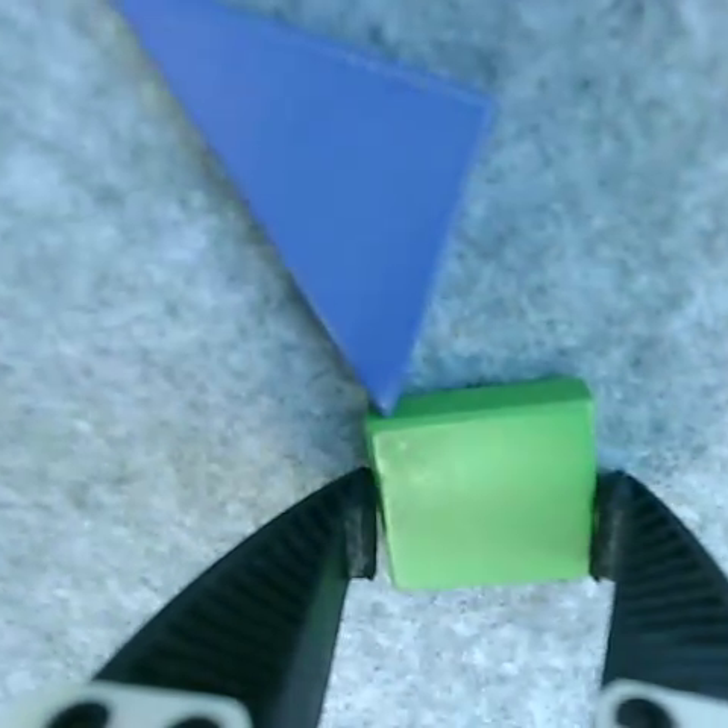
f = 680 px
<question>Give me the width of the green square, please. Measure in cm. Number only.</question>
<answer>3.3</answer>
<question>Need depth of the blue triangle from the camera. Measure in cm. Number only.</question>
<answer>9.0</answer>
<question>What is the depth value of the green square? Measure in cm. Number only.</question>
<answer>10.6</answer>
